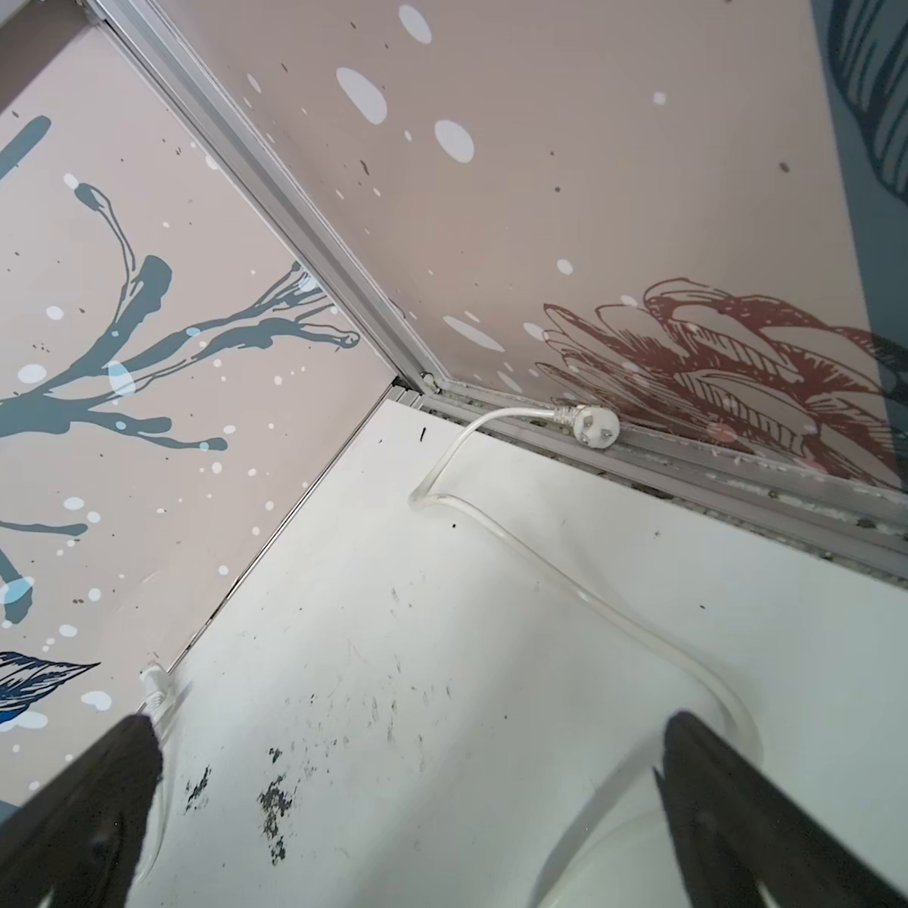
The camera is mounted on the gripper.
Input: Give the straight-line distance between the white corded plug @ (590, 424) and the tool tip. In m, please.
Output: around 0.328 m
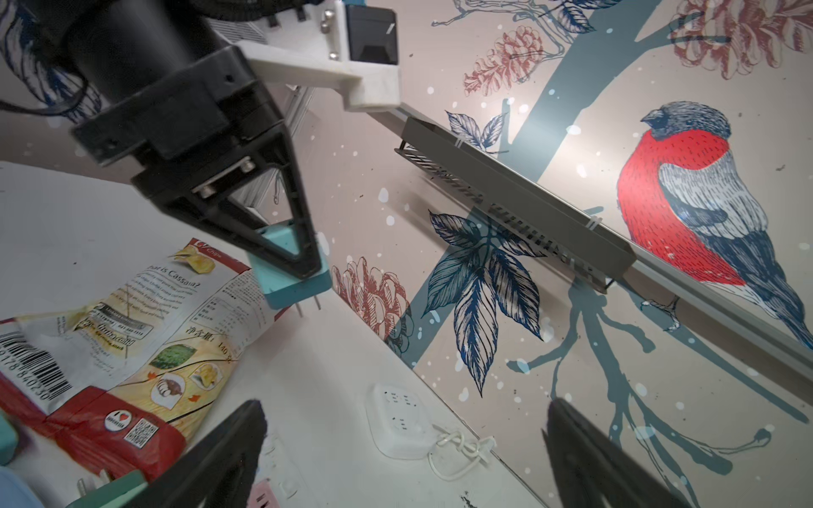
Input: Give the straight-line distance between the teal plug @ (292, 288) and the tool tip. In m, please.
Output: around 0.107 m
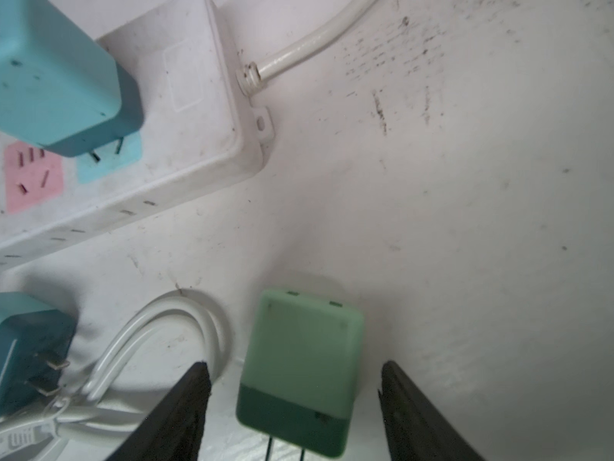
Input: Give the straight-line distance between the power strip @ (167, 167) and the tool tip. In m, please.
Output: around 0.091 m
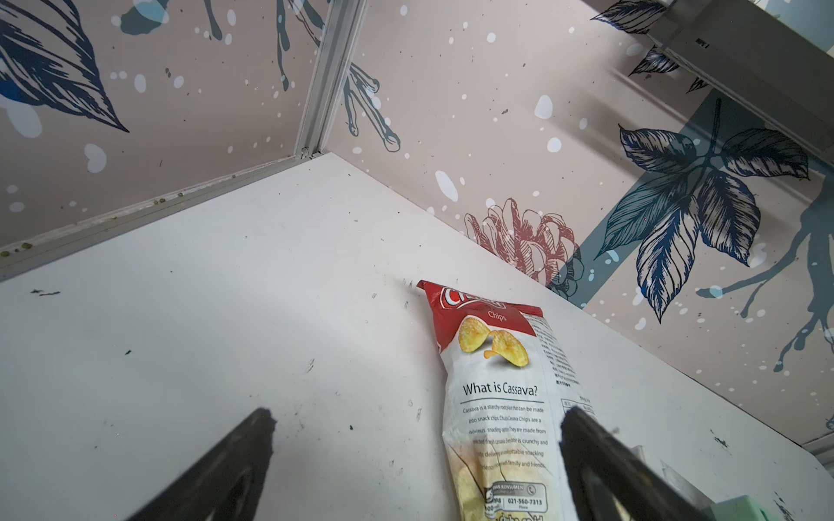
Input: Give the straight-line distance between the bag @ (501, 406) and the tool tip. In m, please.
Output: around 0.156 m
